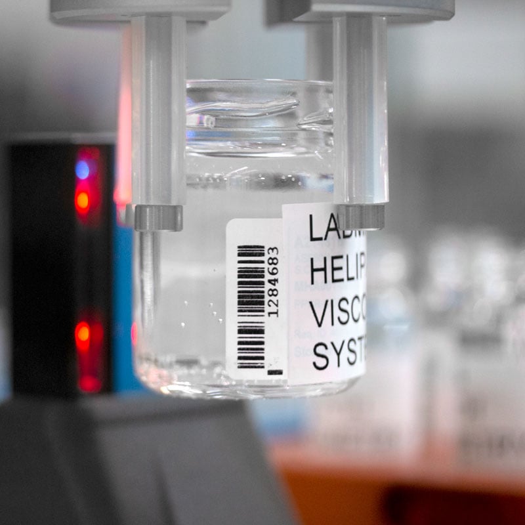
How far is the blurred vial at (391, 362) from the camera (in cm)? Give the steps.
Edges: (375, 237), (366, 458)
True size ≈ 10.5 cm
Size in the image = √((375 − 366)² + (458 − 237)²) = 221 px
Focal length ≈ 2610 px
Depth = focal length × true size / size in the image = 2610 × 10.5 / 221 = 124.0 cm
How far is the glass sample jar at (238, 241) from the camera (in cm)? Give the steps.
Edges: (248, 79), (248, 399)
True size ≈ 7.4 cm
Size in the image = 399 − 79 = 320 px
Depth = focal length × true size / size in the image = 2610 × 7.4 / 320 = 60.4 cm
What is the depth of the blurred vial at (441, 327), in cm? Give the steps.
Edges: (449, 226), (429, 445)
True size ≈ 10.8 cm
Size in the image = √((449 − 429)² + (445 − 226)²) = 220 px
Depth = focal length × true size / size in the image = 2610 × 10.8 / 220 = 128.1 cm
